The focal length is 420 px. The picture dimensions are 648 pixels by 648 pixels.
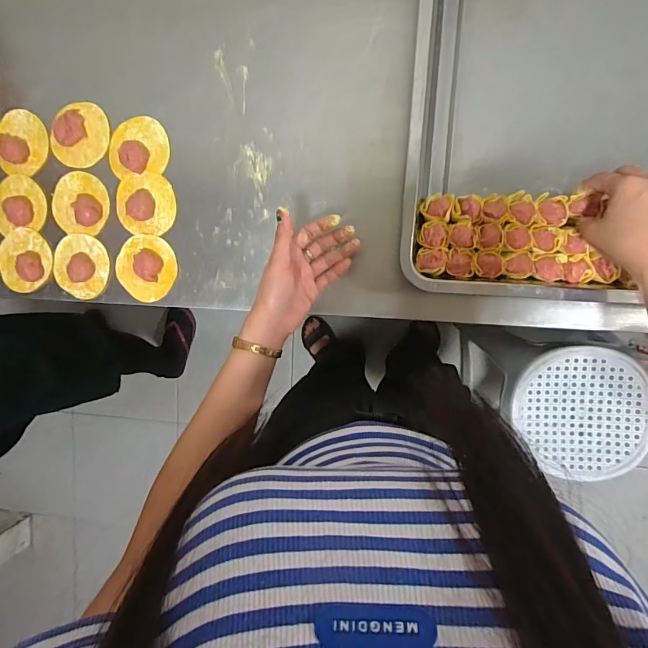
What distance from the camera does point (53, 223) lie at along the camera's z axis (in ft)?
1.858

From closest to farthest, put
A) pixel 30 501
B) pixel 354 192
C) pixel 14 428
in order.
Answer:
pixel 354 192
pixel 14 428
pixel 30 501

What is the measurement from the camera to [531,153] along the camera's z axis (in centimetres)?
48.1

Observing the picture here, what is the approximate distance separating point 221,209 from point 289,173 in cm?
9.7

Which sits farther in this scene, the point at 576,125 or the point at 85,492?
the point at 85,492

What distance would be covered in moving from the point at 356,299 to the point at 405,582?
0.367m

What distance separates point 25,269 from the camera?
0.560 meters

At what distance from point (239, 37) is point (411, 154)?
0.863ft

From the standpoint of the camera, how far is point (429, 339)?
124.2 cm

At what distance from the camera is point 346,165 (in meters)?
0.504

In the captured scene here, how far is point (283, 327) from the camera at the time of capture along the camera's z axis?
0.436 meters

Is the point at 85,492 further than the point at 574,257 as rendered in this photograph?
Yes

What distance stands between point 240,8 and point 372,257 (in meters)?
0.338

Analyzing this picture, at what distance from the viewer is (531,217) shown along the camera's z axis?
453 millimetres

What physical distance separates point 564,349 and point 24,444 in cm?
158.2

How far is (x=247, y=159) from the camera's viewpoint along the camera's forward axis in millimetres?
520

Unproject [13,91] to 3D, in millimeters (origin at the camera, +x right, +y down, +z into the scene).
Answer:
(-419, -314, 564)

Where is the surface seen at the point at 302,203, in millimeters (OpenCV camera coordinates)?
(-27, -149, 517)

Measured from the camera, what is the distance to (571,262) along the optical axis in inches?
17.65

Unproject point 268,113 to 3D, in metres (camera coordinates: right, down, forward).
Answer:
(-0.069, -0.259, 0.513)

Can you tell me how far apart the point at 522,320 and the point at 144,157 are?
50.9 centimetres

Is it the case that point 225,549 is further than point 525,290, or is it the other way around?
point 525,290

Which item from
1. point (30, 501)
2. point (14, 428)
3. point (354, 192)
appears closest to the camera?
point (354, 192)
